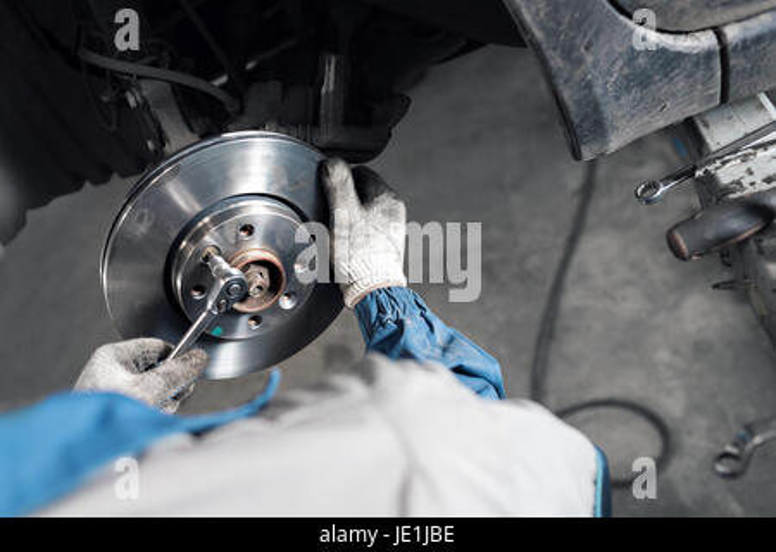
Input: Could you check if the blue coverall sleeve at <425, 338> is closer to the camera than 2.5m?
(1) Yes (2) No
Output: 1
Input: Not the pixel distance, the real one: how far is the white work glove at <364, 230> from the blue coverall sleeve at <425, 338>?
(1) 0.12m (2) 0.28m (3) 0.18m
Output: 3
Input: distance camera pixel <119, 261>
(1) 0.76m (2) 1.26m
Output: 2
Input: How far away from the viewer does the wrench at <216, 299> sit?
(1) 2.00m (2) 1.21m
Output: 2
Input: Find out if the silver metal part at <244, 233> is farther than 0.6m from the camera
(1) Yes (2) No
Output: 1
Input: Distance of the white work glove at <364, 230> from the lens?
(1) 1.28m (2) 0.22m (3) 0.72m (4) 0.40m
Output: 1
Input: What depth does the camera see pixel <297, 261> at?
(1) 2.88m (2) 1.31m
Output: 2
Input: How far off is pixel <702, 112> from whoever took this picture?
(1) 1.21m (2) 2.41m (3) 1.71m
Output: 1
